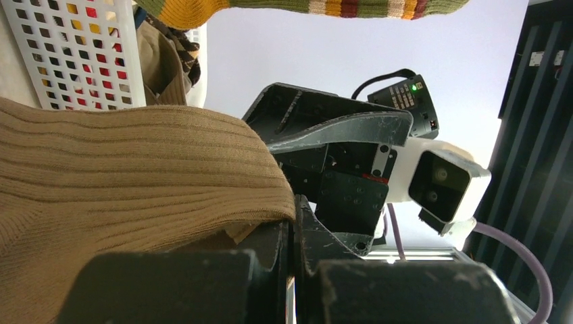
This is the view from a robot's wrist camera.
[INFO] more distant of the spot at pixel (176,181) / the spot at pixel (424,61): The spot at pixel (424,61)
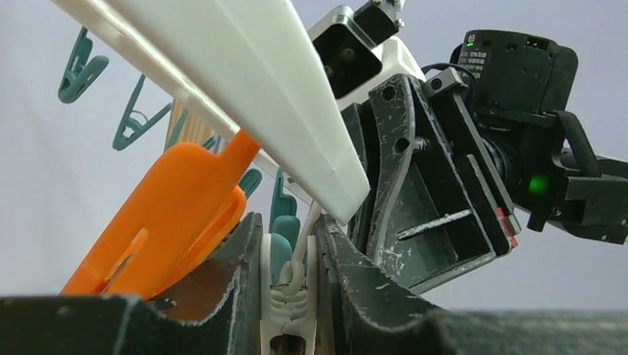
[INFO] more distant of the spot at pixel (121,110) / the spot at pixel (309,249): The spot at pixel (121,110)
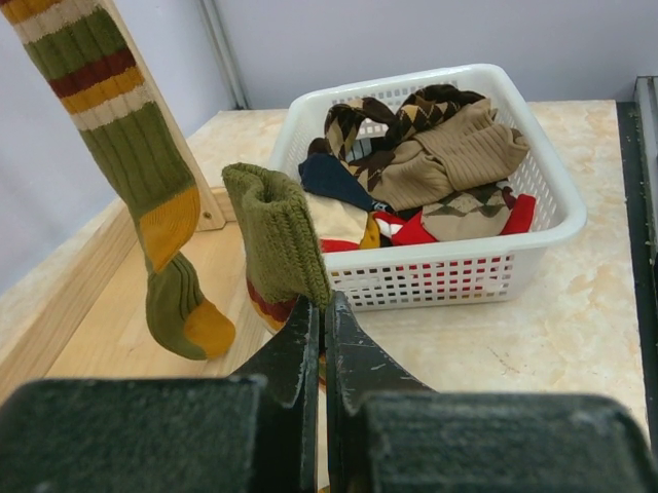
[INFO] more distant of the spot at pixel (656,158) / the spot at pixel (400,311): The spot at pixel (656,158)
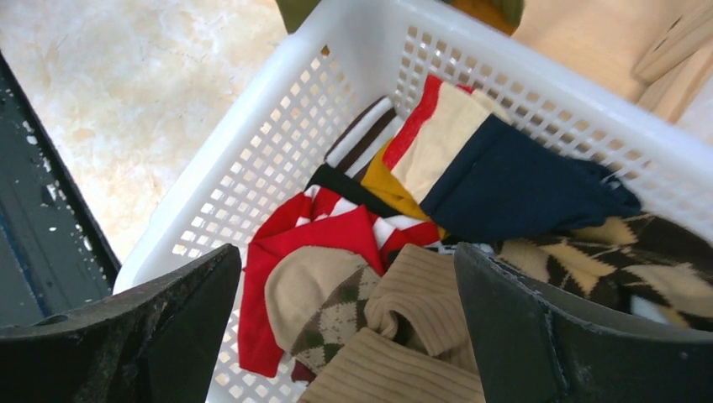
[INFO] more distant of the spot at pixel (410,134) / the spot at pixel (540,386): The spot at pixel (410,134)
